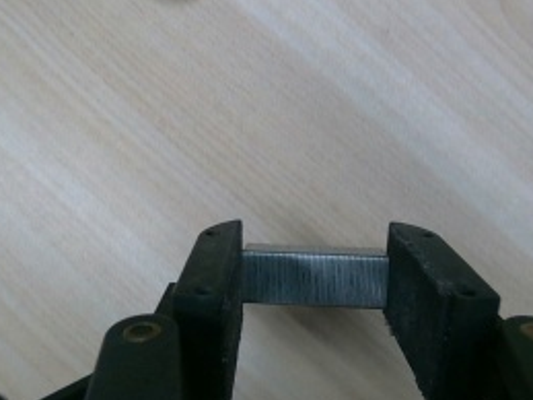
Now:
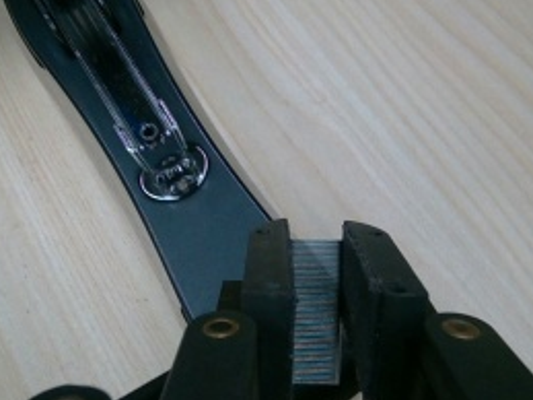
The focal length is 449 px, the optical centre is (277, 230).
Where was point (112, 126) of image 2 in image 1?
out of view
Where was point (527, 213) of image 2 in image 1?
out of view
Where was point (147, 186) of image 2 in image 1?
out of view
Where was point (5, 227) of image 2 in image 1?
out of view
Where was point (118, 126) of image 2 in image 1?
out of view
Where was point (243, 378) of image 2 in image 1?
on the gripper
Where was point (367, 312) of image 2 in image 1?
on the gripper
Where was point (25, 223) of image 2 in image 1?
out of view
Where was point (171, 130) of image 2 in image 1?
out of view
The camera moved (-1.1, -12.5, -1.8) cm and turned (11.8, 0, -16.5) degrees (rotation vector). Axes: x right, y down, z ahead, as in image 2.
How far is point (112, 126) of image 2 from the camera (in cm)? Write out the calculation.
Same point in image 1: out of view, so can't triangulate
Estimated depth ≈ 18.2 cm
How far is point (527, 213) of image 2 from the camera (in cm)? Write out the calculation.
Same point in image 1: out of view, so can't triangulate
Estimated depth ≈ 18.8 cm
